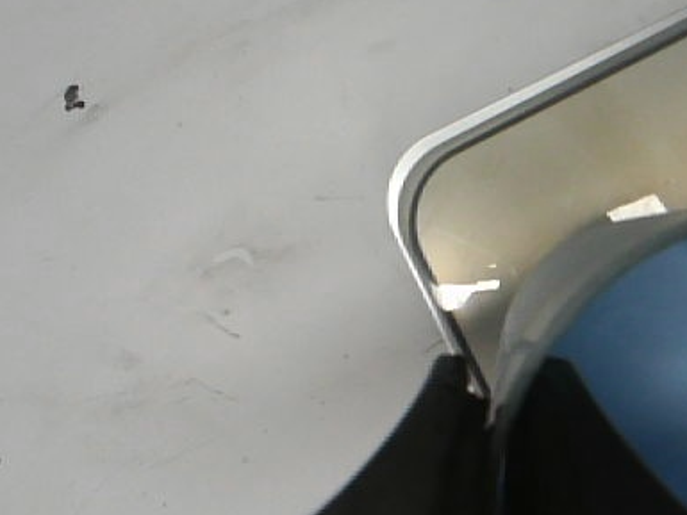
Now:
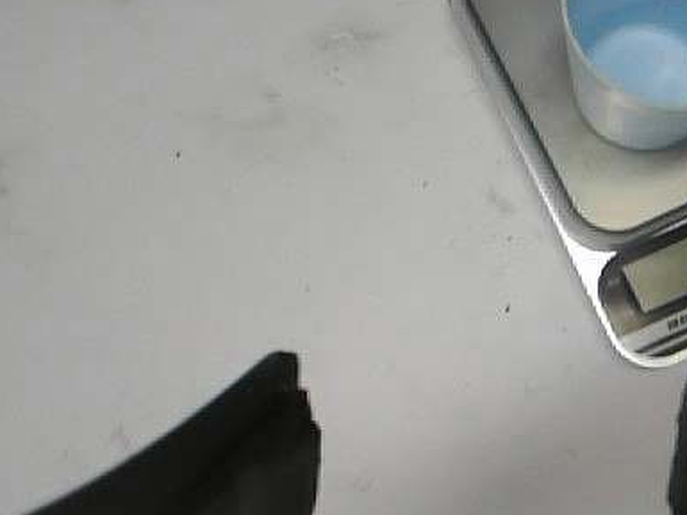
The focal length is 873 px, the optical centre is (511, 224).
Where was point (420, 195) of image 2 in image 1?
hidden
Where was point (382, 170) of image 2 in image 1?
[305, 474]
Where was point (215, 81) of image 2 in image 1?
[41, 336]
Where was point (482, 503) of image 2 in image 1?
out of view
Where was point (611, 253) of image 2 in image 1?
out of view
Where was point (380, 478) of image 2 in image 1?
out of view
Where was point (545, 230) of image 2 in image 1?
out of view
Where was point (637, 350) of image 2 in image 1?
out of view
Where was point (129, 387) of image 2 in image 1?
out of view
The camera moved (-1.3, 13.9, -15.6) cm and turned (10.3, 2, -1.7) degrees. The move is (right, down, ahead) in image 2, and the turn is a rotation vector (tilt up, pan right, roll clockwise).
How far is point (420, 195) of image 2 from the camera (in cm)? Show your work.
Same point in image 1: hidden, so can't triangulate
Depth by eye ~ 39.0 cm
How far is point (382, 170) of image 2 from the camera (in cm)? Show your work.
Same point in image 1: (305, 474)
Lens distortion: small
With the camera's turn undone = (305, 474) rotated by (-10.3, -2, 1.7) degrees = (246, 651)
Parallax in y = 651 - 170 = 481 px
Pixels from centre = 651 - 224 = 427 px
Depth = (focal length * move down - pixels from centre * move ahead) / parallax = (873 * 13.9 - 427 * (-15.6)) / 481 = (12134.7 - (-6661.2)) / 481 = 18795.9 / 481 = 39.1 cm
